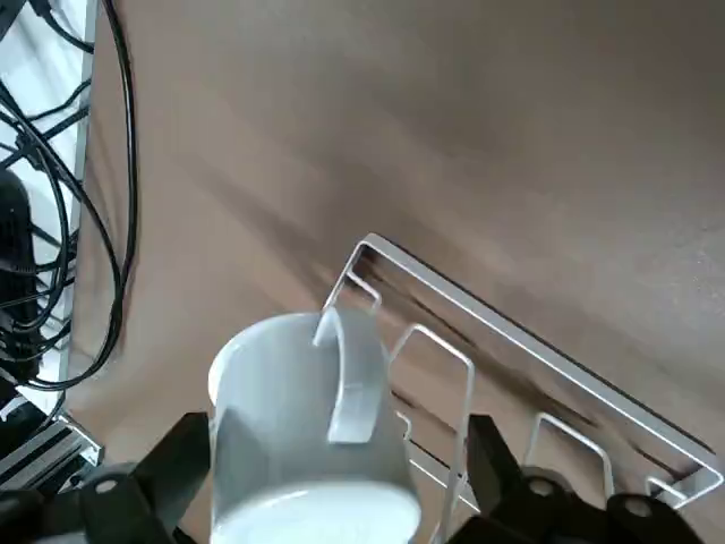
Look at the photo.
how far is it the spot at pixel <486, 201> to the white cup located at <313, 435>
In meters, please.
~0.150 meters

How much distance separates the camera from the white cup located at <313, 435> (meters)?
Close to 0.123 meters.

In terms of depth, which comes first from the camera: the spot at pixel <392, 175> or the spot at pixel <511, 116>?
The spot at pixel <511, 116> is closer to the camera.

Is the spot at pixel <416, 25> nearer to the camera than the spot at pixel <433, 428>, or the other way round?
The spot at pixel <416, 25>, I think.

Let me know the depth of the spot at pixel <121, 269>. In meters, please.
Somewhere near 0.364 meters.

Please estimate how far the spot at pixel <83, 315> lies from the spot at pixel <416, 25>. In meters, please.
About 0.403 meters apart.

Along the camera's optical axis, how much farther is the spot at pixel <83, 315> than the spot at pixel <486, 201> (meters)?
The spot at pixel <83, 315> is farther by 0.203 meters.

